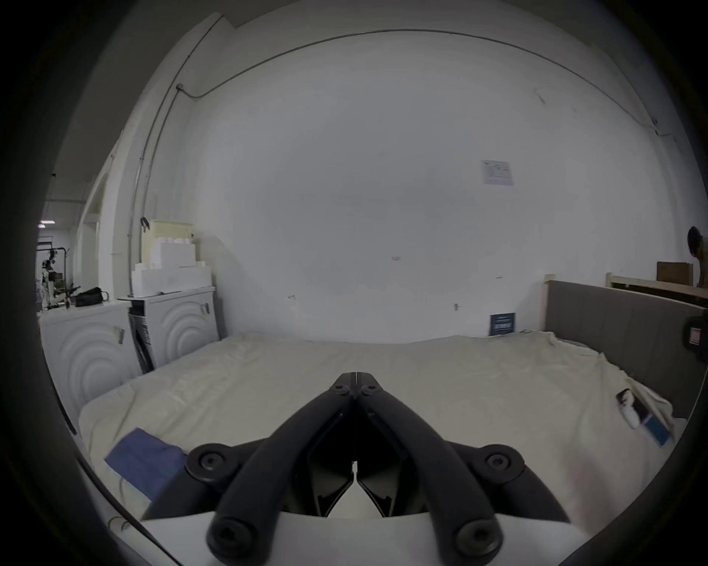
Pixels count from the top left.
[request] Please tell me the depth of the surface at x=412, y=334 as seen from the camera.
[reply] It's roughly 113.2 centimetres from the lens.
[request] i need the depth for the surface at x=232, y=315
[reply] The camera is 138.3 centimetres from the surface at x=232, y=315.
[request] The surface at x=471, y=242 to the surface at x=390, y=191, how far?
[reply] I'd say 53.7 centimetres.
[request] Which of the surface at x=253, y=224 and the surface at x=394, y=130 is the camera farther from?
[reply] The more distant is the surface at x=253, y=224.
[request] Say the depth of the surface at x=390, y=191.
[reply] Maybe 109.0 centimetres.
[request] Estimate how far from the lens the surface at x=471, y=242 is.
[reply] Its depth is about 103.0 centimetres.
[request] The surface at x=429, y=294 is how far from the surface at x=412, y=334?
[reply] 24.8 centimetres
